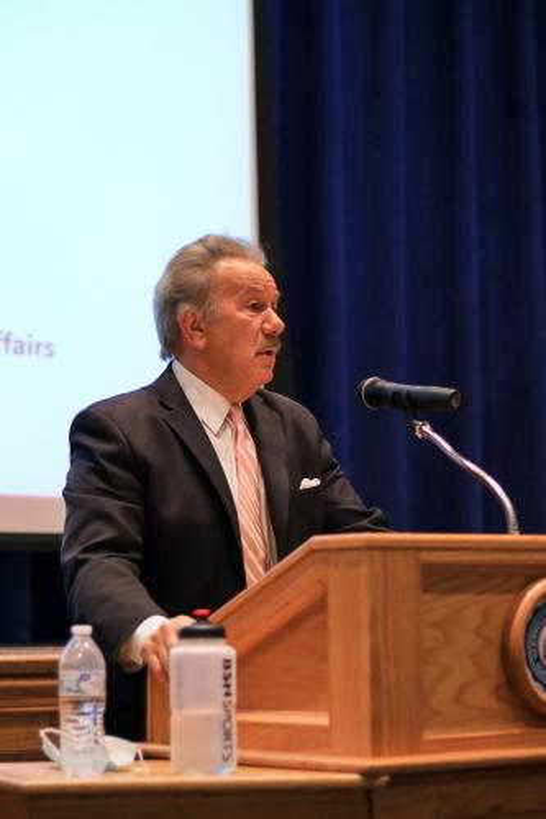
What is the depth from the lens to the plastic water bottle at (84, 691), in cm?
440.9
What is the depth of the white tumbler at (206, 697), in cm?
431.8
